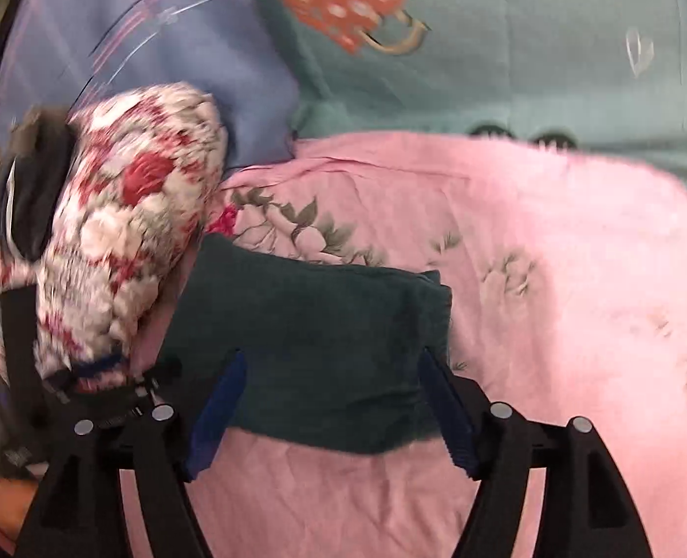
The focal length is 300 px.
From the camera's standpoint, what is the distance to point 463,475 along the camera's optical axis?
0.167 m

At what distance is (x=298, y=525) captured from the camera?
174mm

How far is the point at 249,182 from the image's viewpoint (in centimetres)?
37.9

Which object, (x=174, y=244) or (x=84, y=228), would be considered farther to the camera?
(x=174, y=244)

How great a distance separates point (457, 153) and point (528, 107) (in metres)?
0.117

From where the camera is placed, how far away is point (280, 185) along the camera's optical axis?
36.5cm

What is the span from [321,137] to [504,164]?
23.7 centimetres

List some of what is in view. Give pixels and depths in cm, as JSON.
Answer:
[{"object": "pink sheet", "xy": [560, 257], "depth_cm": 22.0}]

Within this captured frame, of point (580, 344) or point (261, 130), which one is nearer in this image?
point (580, 344)

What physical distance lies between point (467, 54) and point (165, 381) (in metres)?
0.453

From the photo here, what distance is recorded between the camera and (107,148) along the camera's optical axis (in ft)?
0.905

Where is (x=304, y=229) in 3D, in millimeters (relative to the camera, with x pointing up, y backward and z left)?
(52, -321, 42)

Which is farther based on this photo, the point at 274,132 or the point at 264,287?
the point at 274,132

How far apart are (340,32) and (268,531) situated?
0.505m

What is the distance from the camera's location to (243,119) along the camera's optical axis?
0.367 metres

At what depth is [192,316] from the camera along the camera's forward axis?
0.272 m

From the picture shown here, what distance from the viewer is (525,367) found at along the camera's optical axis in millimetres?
191

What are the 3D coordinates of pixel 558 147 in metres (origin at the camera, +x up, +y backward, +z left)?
(0.146, -0.257, -0.244)
